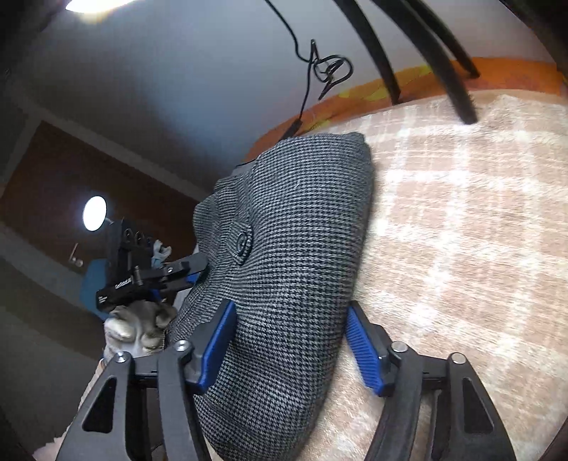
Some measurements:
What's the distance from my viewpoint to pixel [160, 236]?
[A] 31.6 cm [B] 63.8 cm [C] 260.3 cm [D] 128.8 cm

D

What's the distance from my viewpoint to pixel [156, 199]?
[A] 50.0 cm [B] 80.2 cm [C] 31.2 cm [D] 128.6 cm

D

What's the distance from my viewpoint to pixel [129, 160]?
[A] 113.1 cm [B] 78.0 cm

A

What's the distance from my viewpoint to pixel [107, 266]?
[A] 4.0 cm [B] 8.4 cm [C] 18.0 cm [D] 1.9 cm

C

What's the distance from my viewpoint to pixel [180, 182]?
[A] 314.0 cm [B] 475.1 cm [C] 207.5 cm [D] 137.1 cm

D

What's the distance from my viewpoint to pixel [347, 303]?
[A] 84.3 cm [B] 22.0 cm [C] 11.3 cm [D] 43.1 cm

C

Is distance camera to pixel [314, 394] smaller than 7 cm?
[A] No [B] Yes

A

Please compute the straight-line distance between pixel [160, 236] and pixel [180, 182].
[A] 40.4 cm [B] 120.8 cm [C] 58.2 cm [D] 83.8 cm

A

